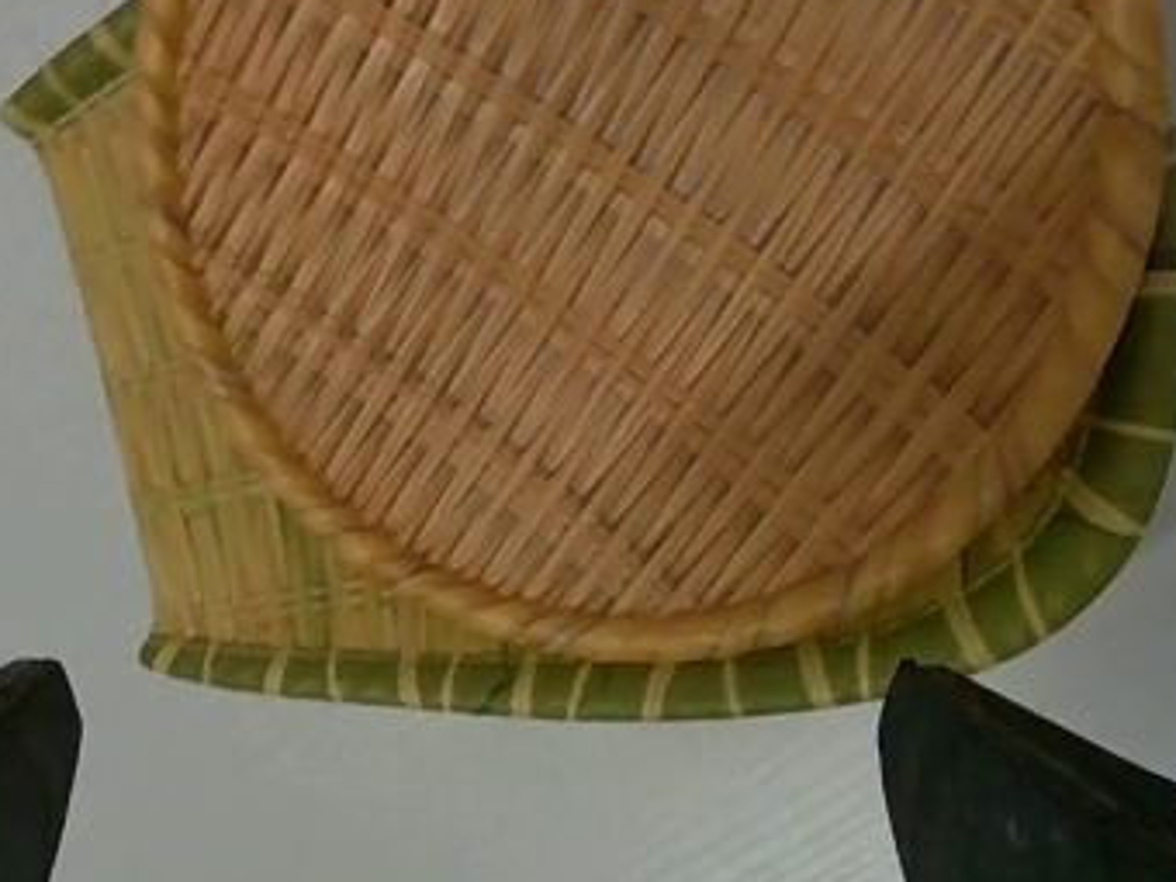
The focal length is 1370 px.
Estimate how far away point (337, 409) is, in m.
0.259
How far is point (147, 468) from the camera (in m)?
0.291
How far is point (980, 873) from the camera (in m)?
0.119
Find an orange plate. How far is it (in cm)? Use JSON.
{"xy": [638, 147], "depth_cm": 23.0}
